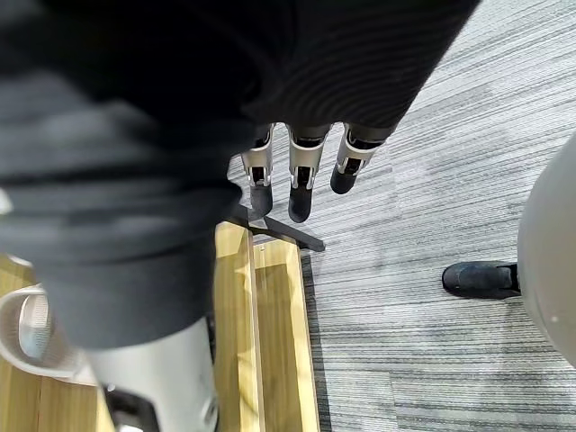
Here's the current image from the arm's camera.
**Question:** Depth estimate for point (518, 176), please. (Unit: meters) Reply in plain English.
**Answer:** From the lens, point (518, 176) is about 0.498 m away.

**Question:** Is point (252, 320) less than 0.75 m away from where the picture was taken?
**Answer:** Yes.

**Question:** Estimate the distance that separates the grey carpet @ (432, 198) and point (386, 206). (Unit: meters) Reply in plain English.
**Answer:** The grey carpet @ (432, 198) and point (386, 206) are 0.091 m apart.

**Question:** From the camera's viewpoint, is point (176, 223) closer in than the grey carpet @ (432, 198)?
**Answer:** Yes.

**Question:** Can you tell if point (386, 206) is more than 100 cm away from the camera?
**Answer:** No.

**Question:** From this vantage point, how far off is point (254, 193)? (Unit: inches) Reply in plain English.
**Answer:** The camera is separated from point (254, 193) by 6.3 in.

